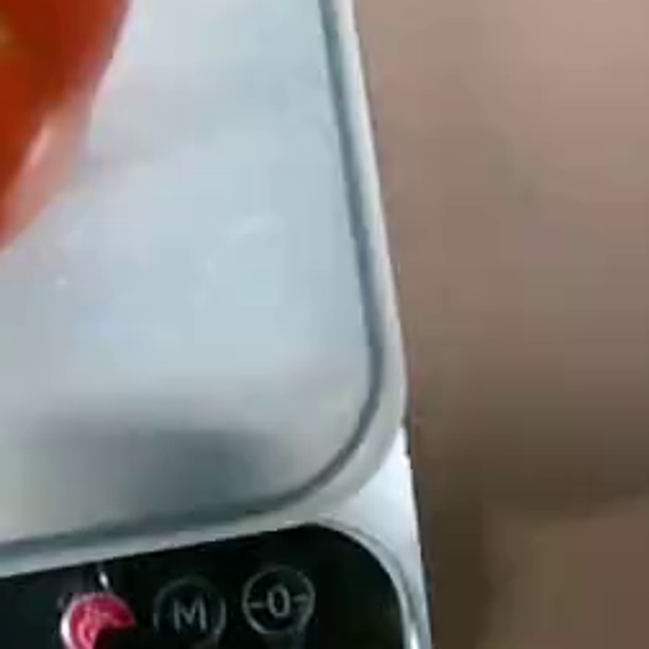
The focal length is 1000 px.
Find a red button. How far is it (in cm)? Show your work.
Position in the image: (96, 614)
Endpoints: (64, 646), (118, 599)
Span in pixels = √((118 − 64)² + (646 − 599)²) = 72 px
Real span ≈ 1.2 cm
Depth = focal length × real span / span in pixels = 1000 × 1.2 / 72 = 16.7 cm
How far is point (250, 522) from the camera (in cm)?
14.8
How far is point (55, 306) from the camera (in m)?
0.145
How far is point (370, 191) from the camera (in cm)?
14.5
